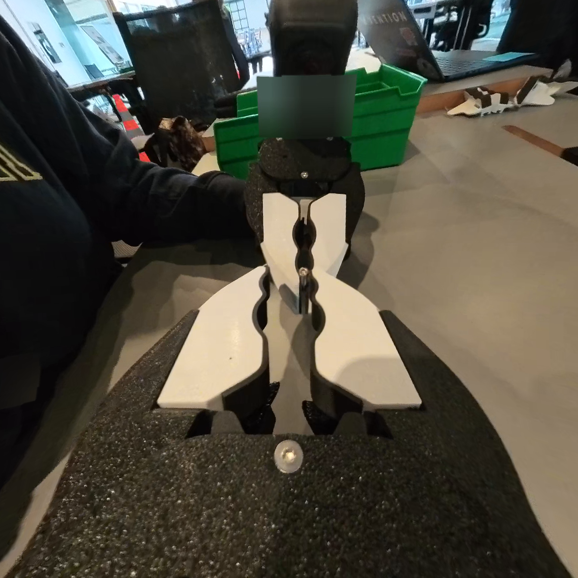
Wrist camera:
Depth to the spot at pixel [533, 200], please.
The camera is separated from the spot at pixel [533, 200] by 27.3 centimetres.

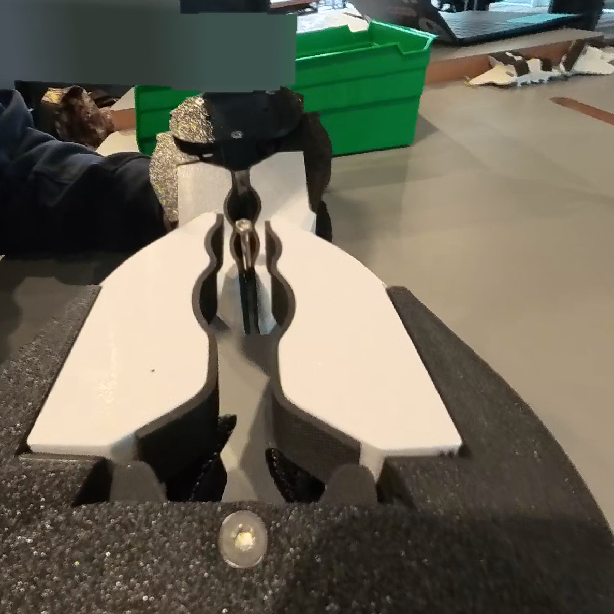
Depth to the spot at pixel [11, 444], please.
The camera is separated from the spot at pixel [11, 444] by 5.9 centimetres.

